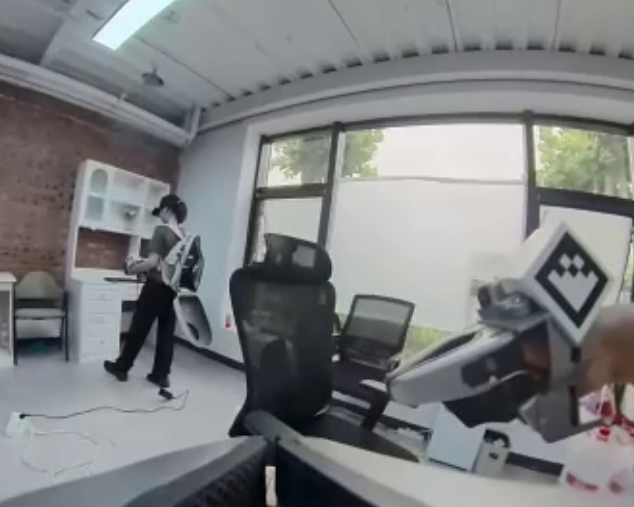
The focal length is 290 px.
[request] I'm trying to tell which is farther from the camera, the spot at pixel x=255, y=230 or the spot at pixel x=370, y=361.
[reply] the spot at pixel x=255, y=230
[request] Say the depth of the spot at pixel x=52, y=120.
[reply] approx. 2.03 metres
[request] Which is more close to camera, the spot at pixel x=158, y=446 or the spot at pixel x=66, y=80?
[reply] the spot at pixel x=158, y=446
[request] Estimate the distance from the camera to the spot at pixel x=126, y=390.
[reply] approx. 1.70 metres
